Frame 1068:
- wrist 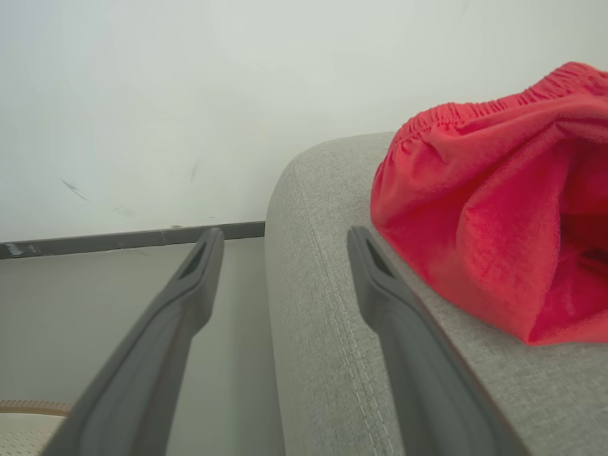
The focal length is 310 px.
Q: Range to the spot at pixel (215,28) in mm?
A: 551 millimeters
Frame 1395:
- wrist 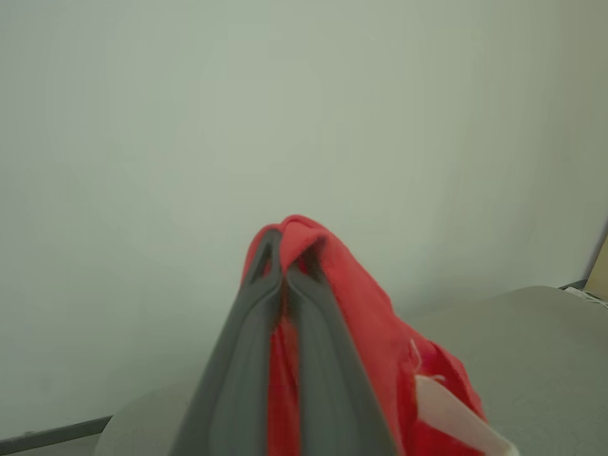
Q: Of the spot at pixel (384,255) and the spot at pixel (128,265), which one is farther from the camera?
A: the spot at pixel (384,255)
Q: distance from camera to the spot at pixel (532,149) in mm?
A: 875 millimeters
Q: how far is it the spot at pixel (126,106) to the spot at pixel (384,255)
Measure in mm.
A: 661 millimeters
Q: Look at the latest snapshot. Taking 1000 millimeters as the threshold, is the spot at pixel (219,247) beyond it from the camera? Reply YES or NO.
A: NO
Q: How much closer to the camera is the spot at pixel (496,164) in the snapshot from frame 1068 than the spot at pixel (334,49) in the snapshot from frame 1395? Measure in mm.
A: 471 millimeters
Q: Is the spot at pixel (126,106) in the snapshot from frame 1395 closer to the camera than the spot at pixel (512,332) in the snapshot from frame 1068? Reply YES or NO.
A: NO
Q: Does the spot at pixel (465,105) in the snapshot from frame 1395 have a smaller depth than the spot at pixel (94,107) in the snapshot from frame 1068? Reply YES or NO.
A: NO
